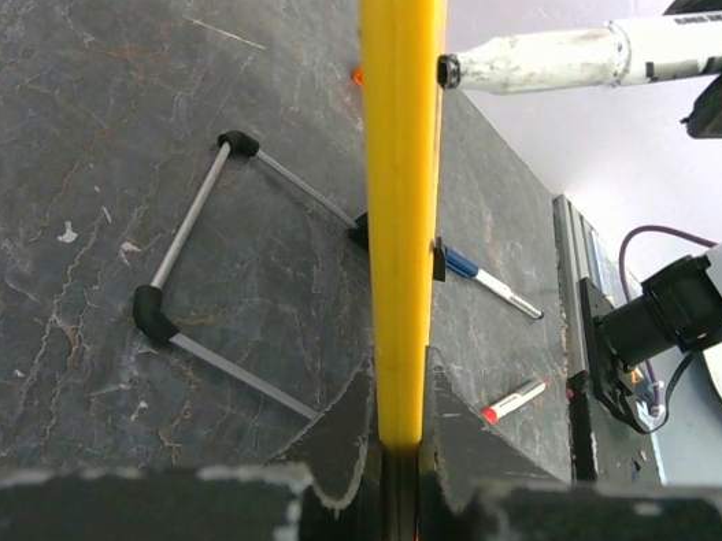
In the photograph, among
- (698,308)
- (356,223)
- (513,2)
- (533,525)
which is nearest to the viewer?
(533,525)

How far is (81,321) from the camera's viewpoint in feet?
0.76

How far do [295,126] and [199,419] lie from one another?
0.24 meters

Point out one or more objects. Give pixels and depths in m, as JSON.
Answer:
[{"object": "yellow strip", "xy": [402, 200], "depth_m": 0.059}]

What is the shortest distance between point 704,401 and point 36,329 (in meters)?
0.86

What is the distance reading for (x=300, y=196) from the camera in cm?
37.9

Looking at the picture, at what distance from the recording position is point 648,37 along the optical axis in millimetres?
87

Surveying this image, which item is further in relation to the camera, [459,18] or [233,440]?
[459,18]

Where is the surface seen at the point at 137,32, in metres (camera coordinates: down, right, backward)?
(-0.136, -0.126, -0.352)

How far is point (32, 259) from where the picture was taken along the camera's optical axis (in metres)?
0.23

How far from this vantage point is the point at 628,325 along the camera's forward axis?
59.3 centimetres

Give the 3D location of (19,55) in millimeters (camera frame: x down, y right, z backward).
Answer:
(-96, -152, -280)

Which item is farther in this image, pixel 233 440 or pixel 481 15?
pixel 481 15

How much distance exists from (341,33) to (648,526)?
0.60m

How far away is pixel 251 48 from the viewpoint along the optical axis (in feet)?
1.42

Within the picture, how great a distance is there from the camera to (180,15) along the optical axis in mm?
391

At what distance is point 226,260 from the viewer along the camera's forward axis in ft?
0.99

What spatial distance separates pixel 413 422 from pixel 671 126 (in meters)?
0.84
